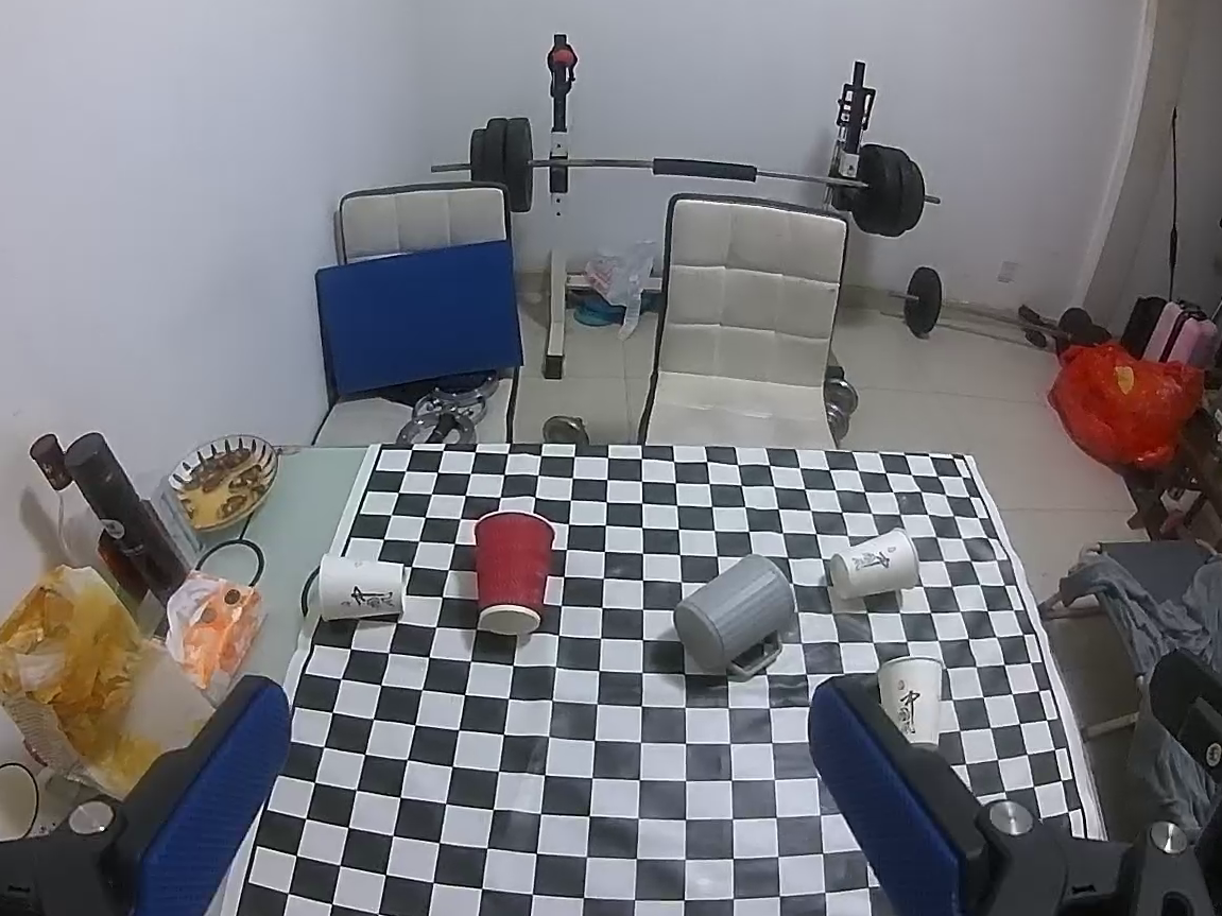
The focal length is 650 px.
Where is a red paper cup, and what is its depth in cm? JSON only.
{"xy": [513, 573], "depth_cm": 66.6}
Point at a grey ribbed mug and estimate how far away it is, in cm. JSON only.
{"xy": [734, 618], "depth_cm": 60.7}
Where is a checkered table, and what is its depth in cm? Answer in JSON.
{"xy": [596, 833], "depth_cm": 53.6}
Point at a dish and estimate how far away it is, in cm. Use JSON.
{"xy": [224, 482], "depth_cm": 84.7}
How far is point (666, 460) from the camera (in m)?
0.870
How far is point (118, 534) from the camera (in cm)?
59.2
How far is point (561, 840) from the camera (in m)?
0.532
